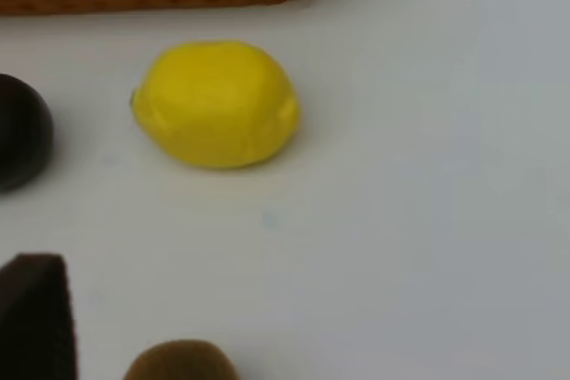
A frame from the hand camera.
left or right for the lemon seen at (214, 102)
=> left
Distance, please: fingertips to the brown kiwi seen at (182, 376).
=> 25.5 centimetres
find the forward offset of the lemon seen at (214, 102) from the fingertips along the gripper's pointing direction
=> 29.7 centimetres
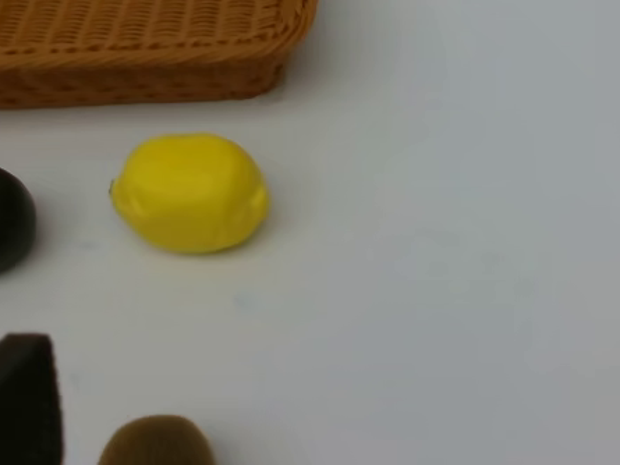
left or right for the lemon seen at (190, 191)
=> left
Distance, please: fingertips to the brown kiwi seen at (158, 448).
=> 25.5 centimetres
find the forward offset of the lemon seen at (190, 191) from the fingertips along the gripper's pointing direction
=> 29.6 centimetres
